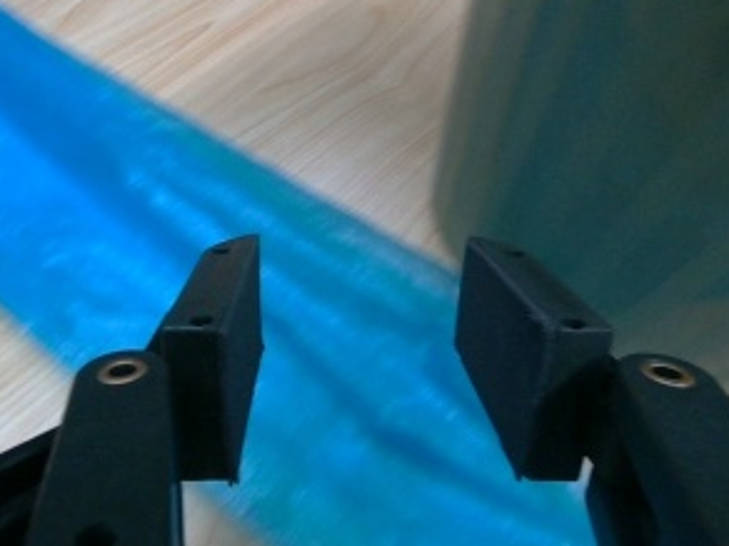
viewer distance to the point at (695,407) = 67 millimetres.
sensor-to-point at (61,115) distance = 226 millimetres.
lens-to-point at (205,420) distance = 73 millimetres.
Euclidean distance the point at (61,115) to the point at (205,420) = 210 millimetres.
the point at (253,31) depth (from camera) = 277 millimetres.
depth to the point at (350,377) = 181 millimetres.
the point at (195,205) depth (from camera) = 210 millimetres.
